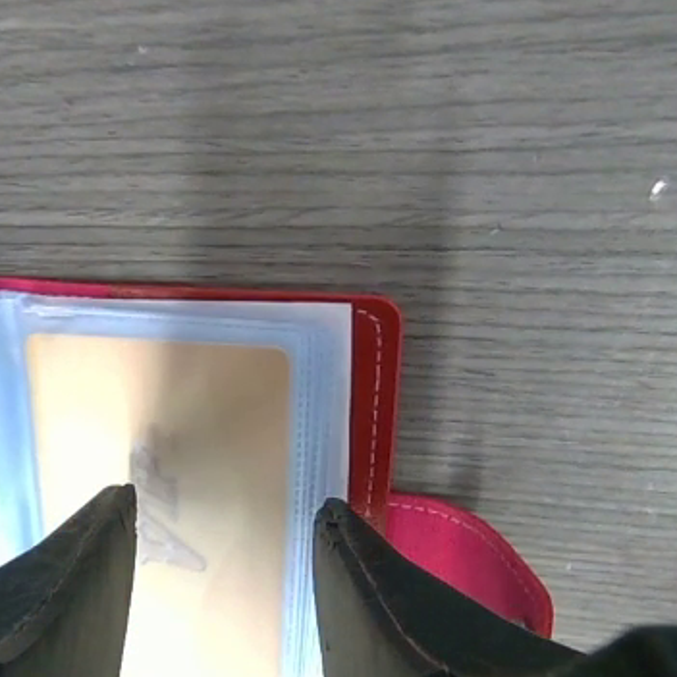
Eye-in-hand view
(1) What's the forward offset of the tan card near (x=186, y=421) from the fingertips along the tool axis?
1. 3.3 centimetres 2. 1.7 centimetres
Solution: 2
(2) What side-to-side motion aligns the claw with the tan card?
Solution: 0.7 centimetres to the left
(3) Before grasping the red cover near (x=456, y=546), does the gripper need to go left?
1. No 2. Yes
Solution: 1
